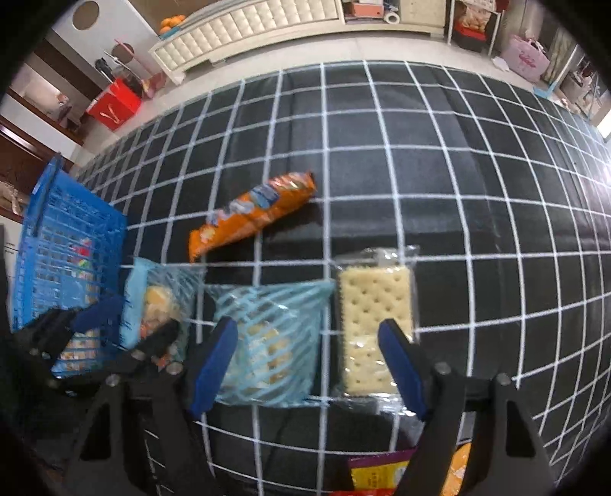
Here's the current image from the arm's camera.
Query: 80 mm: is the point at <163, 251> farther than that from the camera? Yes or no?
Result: Yes
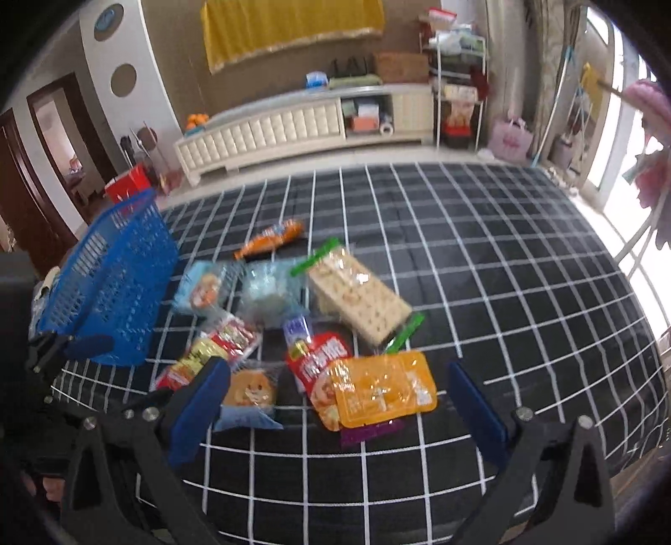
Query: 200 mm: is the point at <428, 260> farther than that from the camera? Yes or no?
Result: Yes
